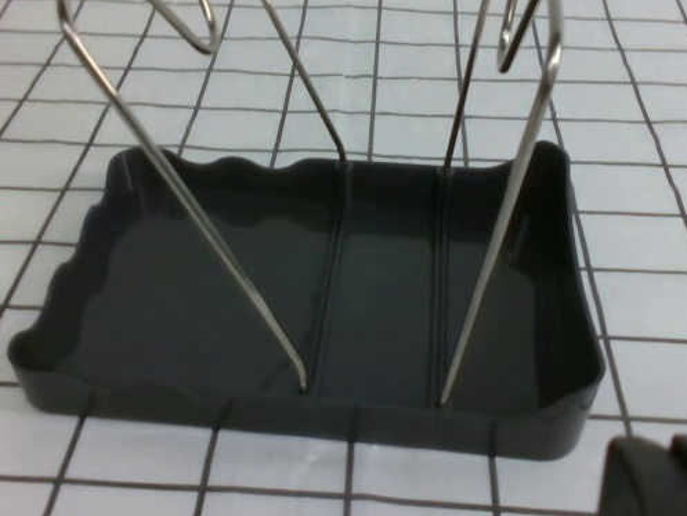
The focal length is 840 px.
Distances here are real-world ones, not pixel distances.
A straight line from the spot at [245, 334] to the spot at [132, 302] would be 52 mm long.
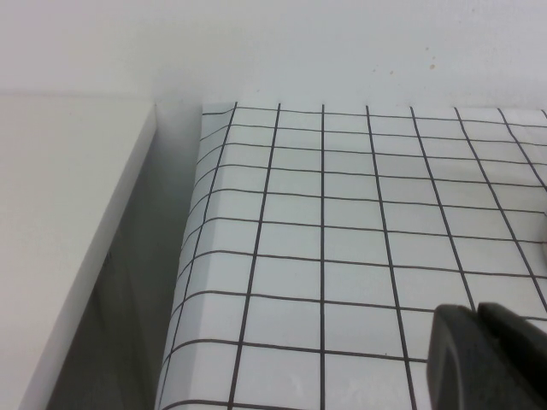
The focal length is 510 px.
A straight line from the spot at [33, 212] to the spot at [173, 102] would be 219 mm long.
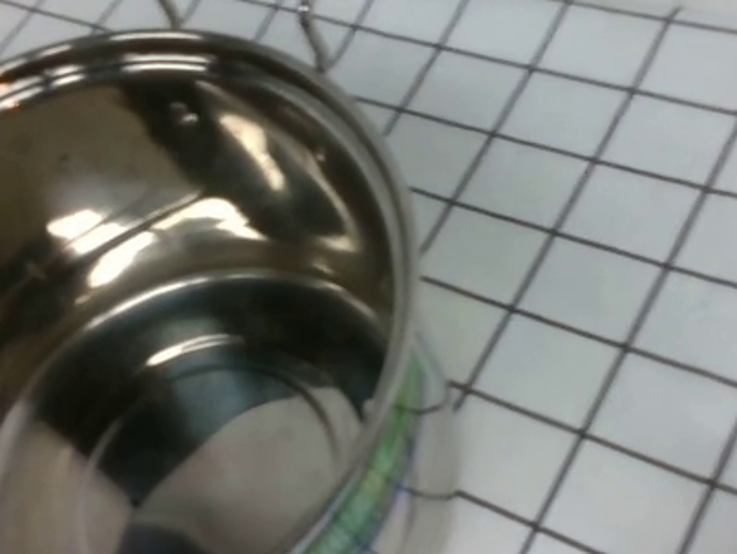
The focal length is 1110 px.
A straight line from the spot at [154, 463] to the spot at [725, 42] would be 309 mm long.
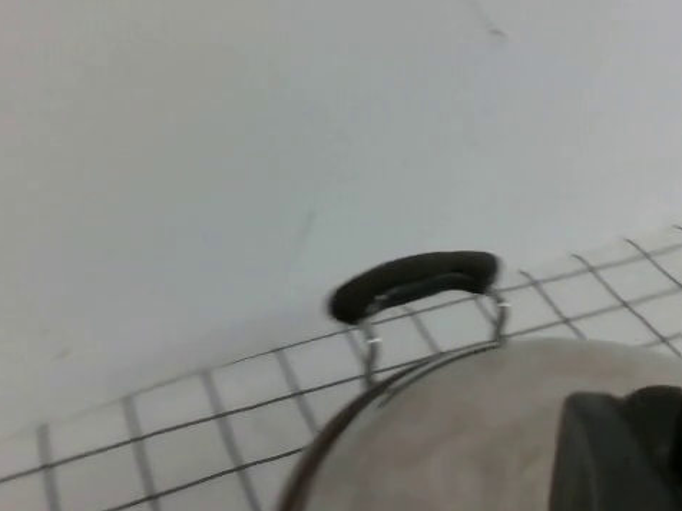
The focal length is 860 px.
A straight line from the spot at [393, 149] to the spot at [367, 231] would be 63 mm long.
